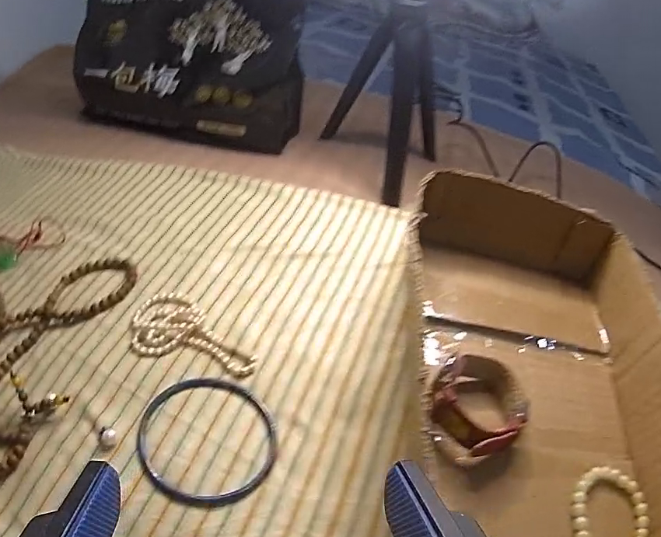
- Which of the spot at (116, 85) and the spot at (210, 294) is the camera farther from?
- The spot at (116, 85).
- Which of the spot at (366, 274) and the spot at (128, 445) is the camera farther from?
- The spot at (366, 274).
- How far does the camera sit from the spot at (222, 187)?
- About 15.1 inches.
- What's the camera depth reading for the spot at (458, 214)?
- About 13.5 inches.
- how far away is the spot at (368, 240) from the camera in this shot
- About 14.0 inches.
